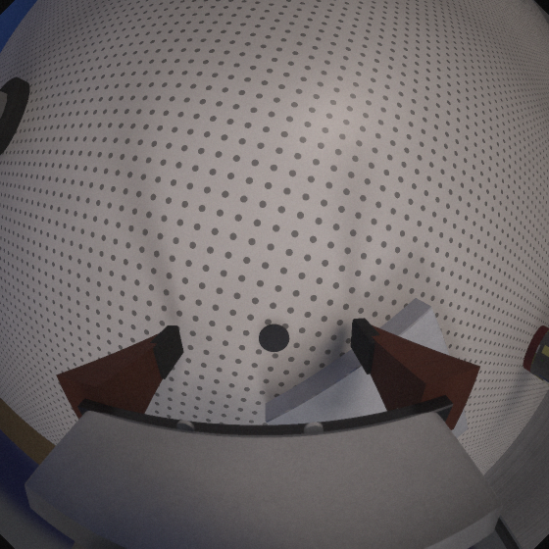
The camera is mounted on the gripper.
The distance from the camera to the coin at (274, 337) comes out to 5.4 inches.
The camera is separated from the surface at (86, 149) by 4.3 inches.
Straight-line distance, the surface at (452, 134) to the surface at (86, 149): 10.3 inches.
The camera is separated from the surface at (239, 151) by 4.6 inches.
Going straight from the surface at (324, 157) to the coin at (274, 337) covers 4.3 inches.
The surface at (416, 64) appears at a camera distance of 4.0 inches.
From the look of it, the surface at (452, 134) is 4.5 inches from the camera.
